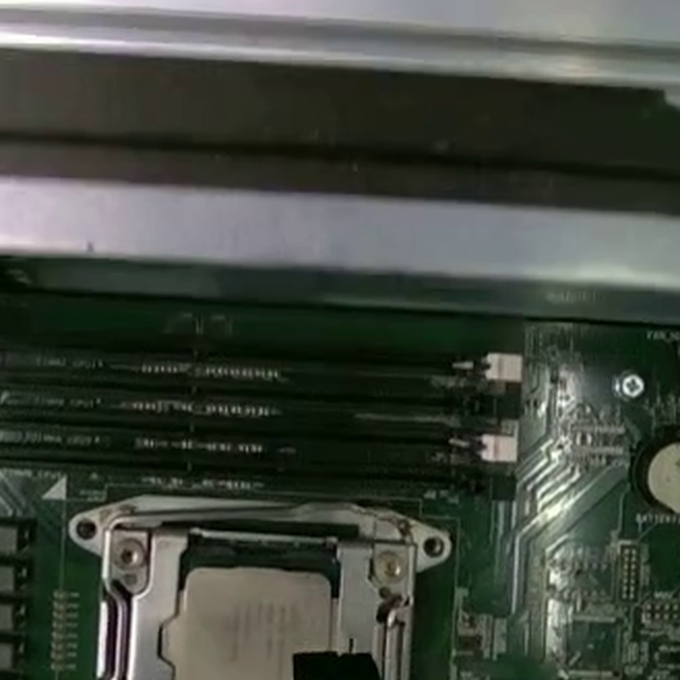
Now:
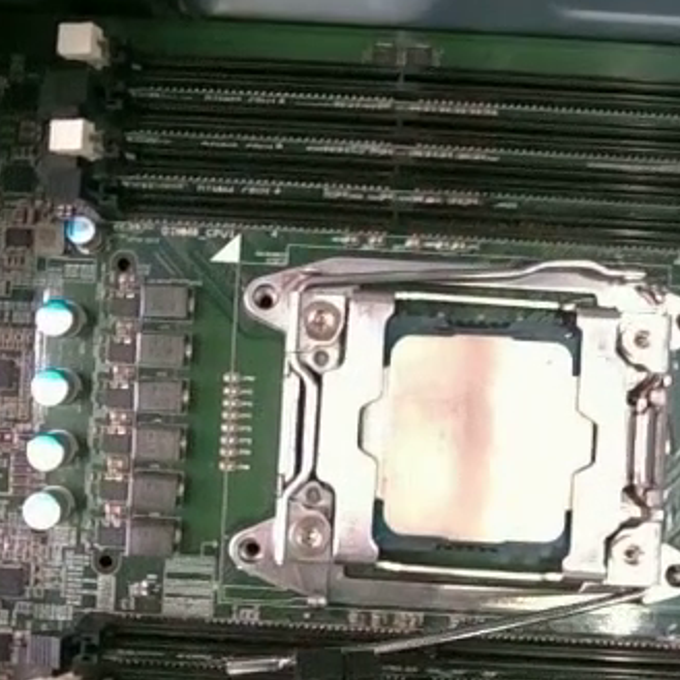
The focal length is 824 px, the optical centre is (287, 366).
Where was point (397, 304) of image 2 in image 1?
[191, 539]
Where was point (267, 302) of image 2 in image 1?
[87, 533]
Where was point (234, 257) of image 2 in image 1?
[61, 494]
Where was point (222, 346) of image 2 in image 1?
[52, 567]
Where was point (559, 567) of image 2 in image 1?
out of view
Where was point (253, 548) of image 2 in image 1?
out of view
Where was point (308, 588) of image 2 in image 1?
out of view
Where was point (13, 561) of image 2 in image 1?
out of view
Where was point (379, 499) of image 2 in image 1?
out of view
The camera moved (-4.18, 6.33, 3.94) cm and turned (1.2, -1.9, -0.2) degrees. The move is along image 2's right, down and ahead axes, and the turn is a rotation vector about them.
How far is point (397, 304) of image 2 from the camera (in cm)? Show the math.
In image 1: (191, 539)
Lens distortion: small
Corrected for the turn = (191, 539) rotated by (-1.2, 1.9, 0.2) degrees = (218, 556)
Shift in y = 556 - 304 = 252 px
Pixels from centre = 556 - 366 = 190 px
Depth = (focal length * move down - pixels from centre * move ahead) / shift = (824 * 6.33 - 190 * 3.94) / 252 = (5215.92 - 748.6) / 252 = 4467.32 / 252 = 17.7 cm
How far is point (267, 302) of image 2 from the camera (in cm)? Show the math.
In image 1: (87, 533)
Lens distortion: small
Corrected for the turn = (87, 533) rotated by (-1.2, 1.9, 0.2) degrees = (114, 549)
Shift in y = 549 - 302 = 247 px
Pixels from centre = 549 - 366 = 183 px
Depth = (focal length * move down - pixels from centre * move ahead) / shift = (824 * 6.33 - 183 * 3.94) / 247 = (5215.92 - 721.02) / 247 = 4494.9 / 247 = 18.2 cm
